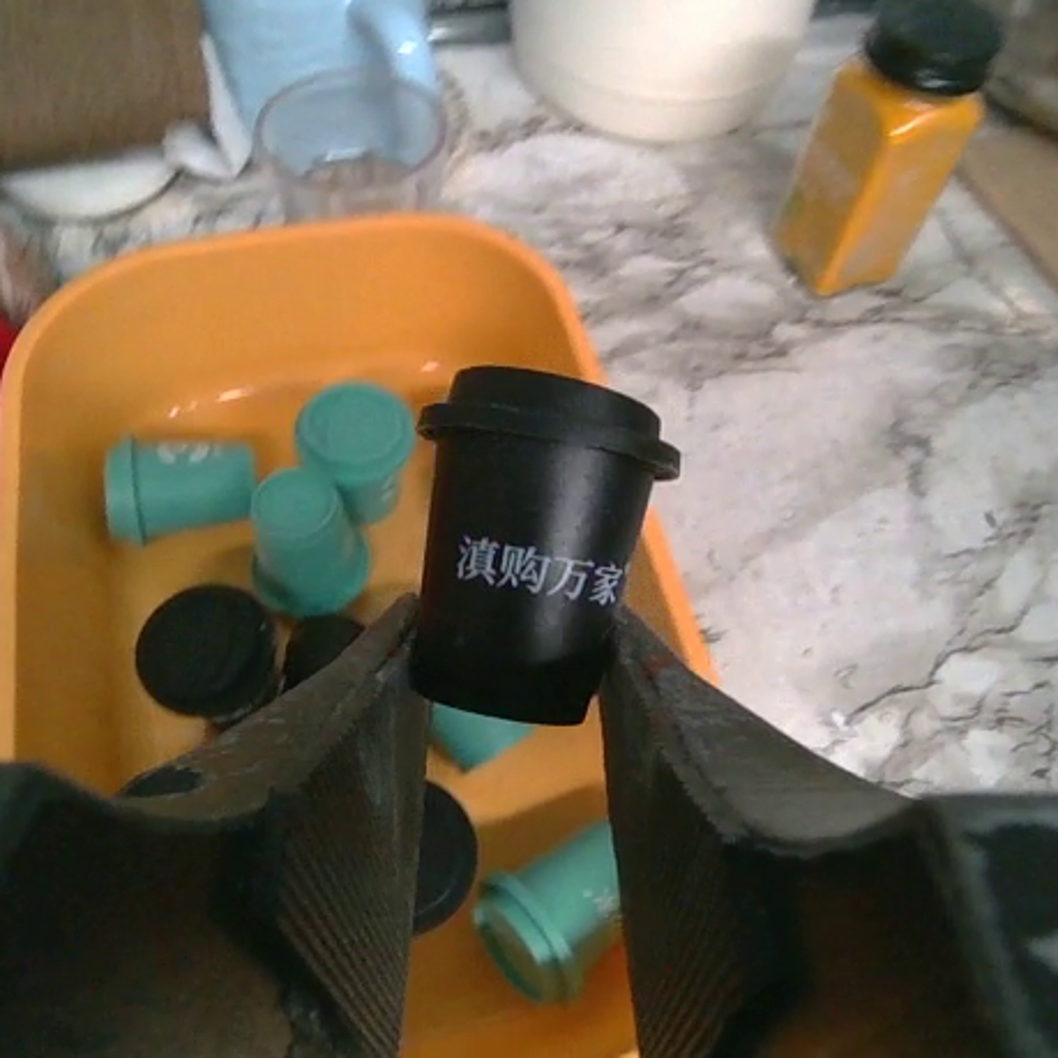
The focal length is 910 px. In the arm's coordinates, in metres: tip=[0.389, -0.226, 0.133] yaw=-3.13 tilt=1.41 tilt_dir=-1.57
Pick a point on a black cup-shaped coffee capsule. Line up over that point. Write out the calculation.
Black cup-shaped coffee capsule: pixel (542, 531)
Going straight down, the gripper lands at: (487, 616)
Offset right in the image: about 0.006 m
Offset up in the image: about -0.006 m, ignoring height (the point only appears above the landing spot because of the viewpoint)
Image right, in the arm's axes = (cos(yaw), sin(yaw)) = (cos(-3.13), sin(-3.13)) = (-1.000, -0.012)
Image up, in the arm's axes = (-sin(yaw), cos(yaw)) = (0.012, -1.000)
Move = offset right * image right + offset up * image up = 0.006 * (-1.000, -0.012) + (-0.006) * (0.012, -1.000) = (-0.006, 0.006) m
Goal = tip + move = (0.389, -0.226) + (-0.006, 0.006) = (0.383, -0.220) m
Length of the move = sqrt((-0.006)^2 + 0.006^2) = 0.008 m
Lined up to begin with (within 0.02 m)? 0.008 < 0.02, so yes
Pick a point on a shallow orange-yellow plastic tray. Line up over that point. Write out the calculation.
Shallow orange-yellow plastic tray: pixel (67, 367)
Going straight down, the gripper lands at: (487, 616)
Offset right in the image: about -0.123 m
Offset up in the image: about 0.109 m
Image right, in the arm's axes = (cos(yaw), sin(yaw)) = (cos(-3.13), sin(-3.13)) = (-1.000, -0.012)
Image up, in the arm's axes = (-sin(yaw), cos(yaw)) = (0.012, -1.000)
Move = offset right * image right + offset up * image up = -0.123 * (-1.000, -0.012) + 0.109 * (0.012, -1.000) = (0.124, -0.108) m
Goal = tip + move = (0.389, -0.226) + (0.124, -0.108) = (0.513, -0.334) m
Length of the move = sqrt(0.124^2 + (-0.108)^2) = 0.164 m
Lined up to begin with (within 0.02 m)? 0.164 >= 0.02, so no
